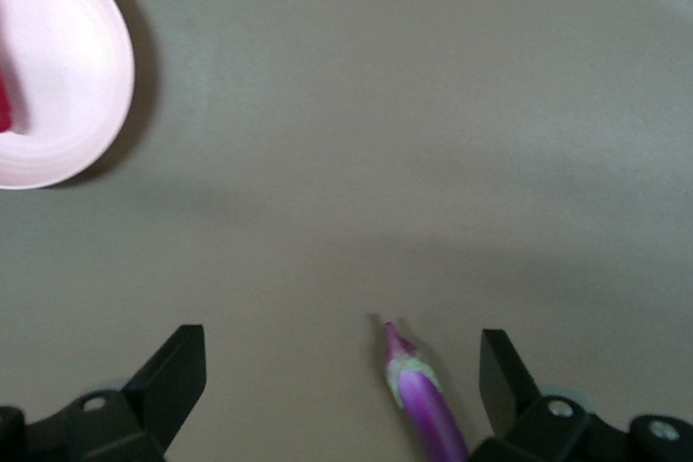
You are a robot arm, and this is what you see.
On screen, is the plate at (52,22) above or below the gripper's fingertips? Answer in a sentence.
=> In the shot, the plate at (52,22) is above the gripper's fingertips.
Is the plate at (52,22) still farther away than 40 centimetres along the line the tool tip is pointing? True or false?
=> false
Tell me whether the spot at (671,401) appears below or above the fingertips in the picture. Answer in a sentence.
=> The spot at (671,401) appears below the fingertips in the picture.
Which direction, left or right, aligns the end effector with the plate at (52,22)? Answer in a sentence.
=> With respect to the fingers, the plate at (52,22) is located on the left.
